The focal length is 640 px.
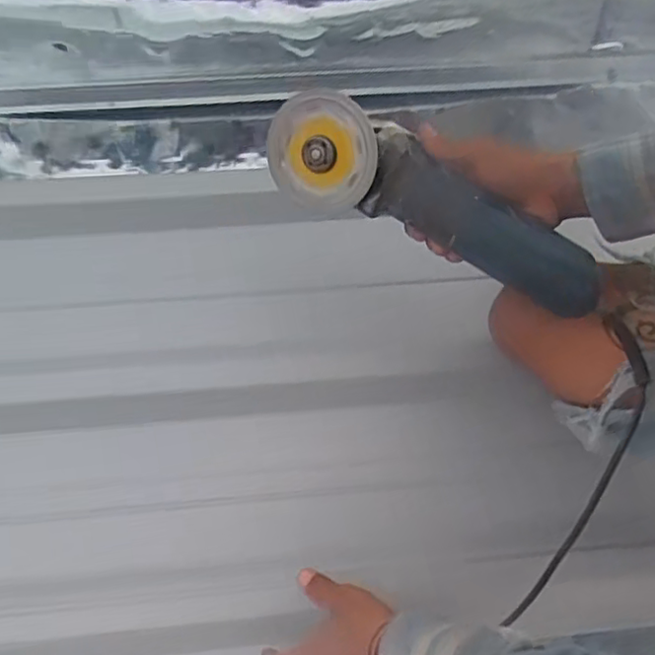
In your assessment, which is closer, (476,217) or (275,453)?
(476,217)

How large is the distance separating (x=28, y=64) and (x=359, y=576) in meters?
0.723

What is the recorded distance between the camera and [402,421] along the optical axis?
25.94 inches

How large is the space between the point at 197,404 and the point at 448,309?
11.17 inches

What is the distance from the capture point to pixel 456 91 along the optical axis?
87.5 cm

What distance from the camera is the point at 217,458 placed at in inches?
25.31

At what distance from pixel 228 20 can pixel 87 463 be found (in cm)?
54.7

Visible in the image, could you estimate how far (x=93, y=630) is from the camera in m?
0.569

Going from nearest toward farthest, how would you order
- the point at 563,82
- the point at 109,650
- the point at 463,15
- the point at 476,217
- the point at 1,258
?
the point at 476,217 < the point at 109,650 < the point at 1,258 < the point at 463,15 < the point at 563,82

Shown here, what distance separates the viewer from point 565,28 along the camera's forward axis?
0.851 metres

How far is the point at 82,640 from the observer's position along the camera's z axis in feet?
1.876

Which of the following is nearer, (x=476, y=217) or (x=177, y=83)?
(x=476, y=217)

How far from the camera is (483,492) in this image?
0.639 m

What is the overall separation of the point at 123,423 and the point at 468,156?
1.369 ft

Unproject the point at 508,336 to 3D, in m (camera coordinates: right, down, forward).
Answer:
(0.168, 0.009, 0.591)

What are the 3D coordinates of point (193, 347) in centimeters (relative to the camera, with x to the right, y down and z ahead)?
(-13.9, 2.1, 66.3)

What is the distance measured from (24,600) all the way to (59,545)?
0.053 metres

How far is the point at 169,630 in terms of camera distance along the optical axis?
58.0cm

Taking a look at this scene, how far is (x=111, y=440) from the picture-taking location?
63.8 cm

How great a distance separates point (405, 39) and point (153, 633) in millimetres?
729

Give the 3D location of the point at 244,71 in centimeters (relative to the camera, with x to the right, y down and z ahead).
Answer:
(-10.8, -33.3, 82.9)

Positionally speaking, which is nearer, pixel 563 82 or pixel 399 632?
pixel 399 632

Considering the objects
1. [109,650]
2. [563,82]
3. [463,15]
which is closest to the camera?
[109,650]
